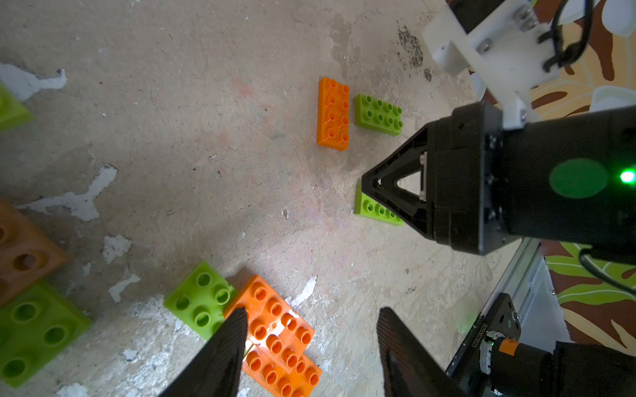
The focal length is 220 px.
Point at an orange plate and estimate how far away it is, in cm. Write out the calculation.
Pixel: (332, 91)
Edges: (332, 148), (335, 80)
Size in the image = √((335 - 332)² + (148 - 80)²) = 68 px
Physical size ≈ 6.4 cm
Depth = focal length × physical size / size in the image = 220 × 6.4 / 68 = 20.7 cm
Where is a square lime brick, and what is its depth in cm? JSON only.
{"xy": [204, 294], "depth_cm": 14.5}
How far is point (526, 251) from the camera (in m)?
0.434
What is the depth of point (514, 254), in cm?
40.7
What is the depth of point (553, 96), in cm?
38.4
